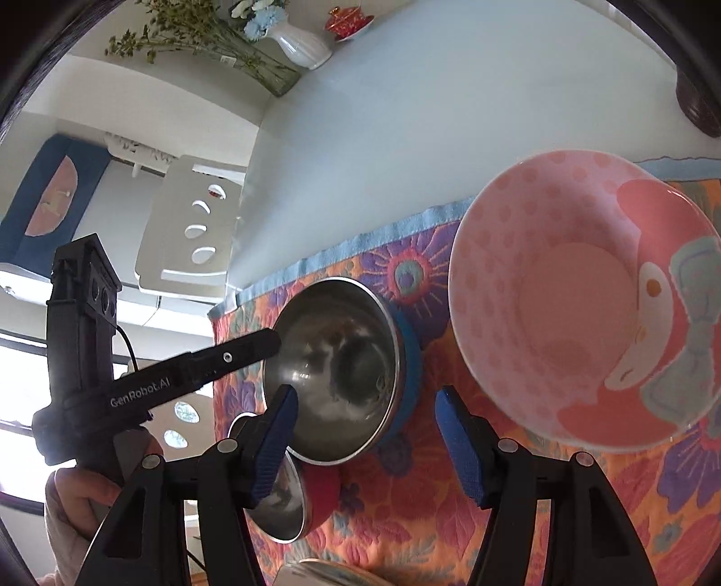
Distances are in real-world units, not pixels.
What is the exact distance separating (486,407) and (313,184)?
1.065 ft

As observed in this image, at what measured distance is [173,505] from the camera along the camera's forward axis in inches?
2.01

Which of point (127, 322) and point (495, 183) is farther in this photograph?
point (127, 322)

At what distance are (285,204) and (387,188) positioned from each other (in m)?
0.18

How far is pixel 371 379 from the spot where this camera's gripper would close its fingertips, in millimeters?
70

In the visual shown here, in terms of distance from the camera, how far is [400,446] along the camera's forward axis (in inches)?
7.54

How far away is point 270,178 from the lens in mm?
428

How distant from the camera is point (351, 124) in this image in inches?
12.38

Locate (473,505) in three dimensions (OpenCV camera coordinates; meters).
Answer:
(0.076, 0.128, 0.148)

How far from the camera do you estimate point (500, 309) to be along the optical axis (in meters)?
0.14

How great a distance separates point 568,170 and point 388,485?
242 millimetres

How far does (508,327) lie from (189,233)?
1.990 feet

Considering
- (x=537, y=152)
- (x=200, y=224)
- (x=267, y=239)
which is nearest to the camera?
(x=537, y=152)

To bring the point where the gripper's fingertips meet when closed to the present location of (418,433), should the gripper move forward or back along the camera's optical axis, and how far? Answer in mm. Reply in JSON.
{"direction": "forward", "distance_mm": 56}

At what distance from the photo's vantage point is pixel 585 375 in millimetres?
119

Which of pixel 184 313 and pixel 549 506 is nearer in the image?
pixel 549 506

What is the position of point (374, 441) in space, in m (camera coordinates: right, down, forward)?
(0.007, 0.065, 0.137)

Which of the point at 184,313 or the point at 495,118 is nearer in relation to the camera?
the point at 495,118

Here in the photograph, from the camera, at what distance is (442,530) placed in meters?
0.15

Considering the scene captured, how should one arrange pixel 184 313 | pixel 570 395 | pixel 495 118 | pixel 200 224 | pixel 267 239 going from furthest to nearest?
pixel 184 313, pixel 200 224, pixel 267 239, pixel 495 118, pixel 570 395

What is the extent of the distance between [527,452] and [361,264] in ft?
0.68

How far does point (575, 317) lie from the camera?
13.3 cm

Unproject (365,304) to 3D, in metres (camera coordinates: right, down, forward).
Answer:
(0.002, -0.009, 0.175)

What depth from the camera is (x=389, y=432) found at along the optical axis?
0.14m

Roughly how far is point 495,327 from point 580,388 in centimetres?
6.1

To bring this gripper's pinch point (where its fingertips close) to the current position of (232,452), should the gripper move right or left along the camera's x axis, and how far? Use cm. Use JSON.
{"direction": "left", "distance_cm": 4.0}

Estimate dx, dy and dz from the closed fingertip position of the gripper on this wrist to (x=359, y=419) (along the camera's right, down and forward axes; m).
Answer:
(-0.002, 0.034, 0.057)
